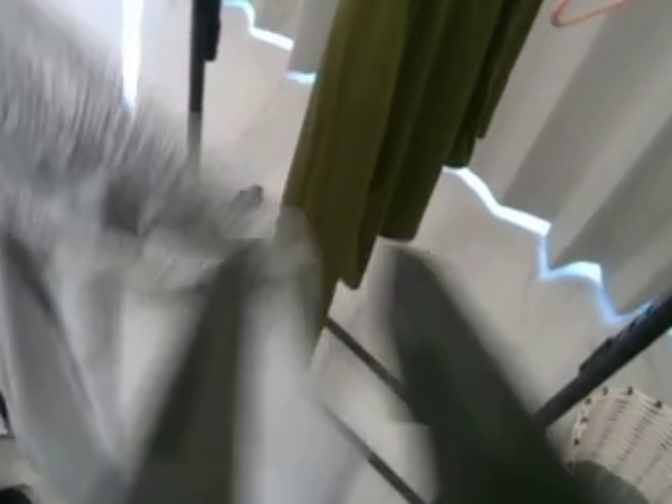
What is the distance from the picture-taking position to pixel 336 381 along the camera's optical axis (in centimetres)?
120.7

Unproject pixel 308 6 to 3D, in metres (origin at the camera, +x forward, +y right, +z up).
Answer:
(1.595, -0.072, 0.599)

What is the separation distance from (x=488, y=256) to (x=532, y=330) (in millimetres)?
194

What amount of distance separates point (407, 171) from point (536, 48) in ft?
2.44

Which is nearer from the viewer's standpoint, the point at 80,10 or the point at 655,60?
the point at 655,60

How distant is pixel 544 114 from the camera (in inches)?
54.30

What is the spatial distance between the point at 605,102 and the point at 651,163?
5.67 inches

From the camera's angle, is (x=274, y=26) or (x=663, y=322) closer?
(x=663, y=322)

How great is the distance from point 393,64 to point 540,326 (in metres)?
0.97

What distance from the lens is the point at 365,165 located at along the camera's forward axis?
616 mm

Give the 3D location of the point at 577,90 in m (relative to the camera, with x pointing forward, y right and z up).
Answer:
(1.302, 0.462, 0.310)

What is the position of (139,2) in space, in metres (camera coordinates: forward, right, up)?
(1.790, -0.557, 0.705)

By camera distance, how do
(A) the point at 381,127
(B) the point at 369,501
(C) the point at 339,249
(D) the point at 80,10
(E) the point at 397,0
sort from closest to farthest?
(E) the point at 397,0, (A) the point at 381,127, (C) the point at 339,249, (B) the point at 369,501, (D) the point at 80,10

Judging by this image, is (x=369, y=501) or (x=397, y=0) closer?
(x=397, y=0)

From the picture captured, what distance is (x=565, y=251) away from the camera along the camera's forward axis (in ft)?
4.76

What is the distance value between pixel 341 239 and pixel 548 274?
924 mm

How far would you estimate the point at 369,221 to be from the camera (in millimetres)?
740

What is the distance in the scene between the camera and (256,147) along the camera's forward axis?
1.54 meters

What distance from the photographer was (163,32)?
173.7 centimetres

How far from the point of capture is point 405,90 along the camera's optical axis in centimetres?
63.4

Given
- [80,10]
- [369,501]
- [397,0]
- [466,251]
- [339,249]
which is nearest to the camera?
[397,0]

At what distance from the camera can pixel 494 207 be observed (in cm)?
157.2

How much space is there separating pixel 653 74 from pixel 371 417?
783 mm
